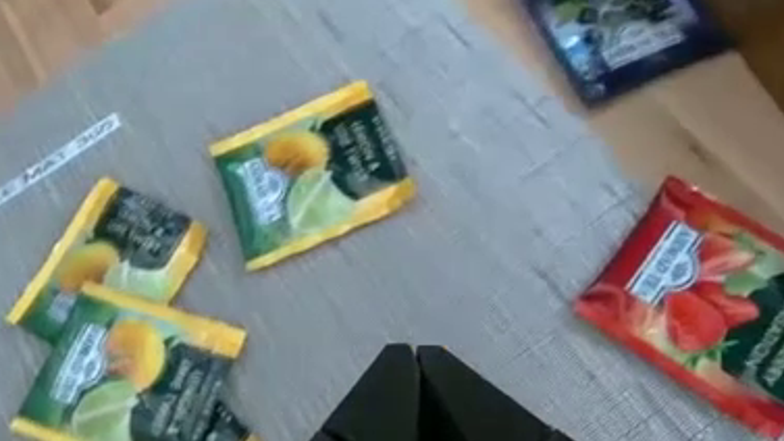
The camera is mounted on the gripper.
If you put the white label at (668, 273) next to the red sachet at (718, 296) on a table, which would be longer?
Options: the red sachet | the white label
the red sachet

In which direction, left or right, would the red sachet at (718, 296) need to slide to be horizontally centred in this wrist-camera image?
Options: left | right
left

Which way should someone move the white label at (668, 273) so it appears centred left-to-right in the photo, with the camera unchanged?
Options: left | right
left

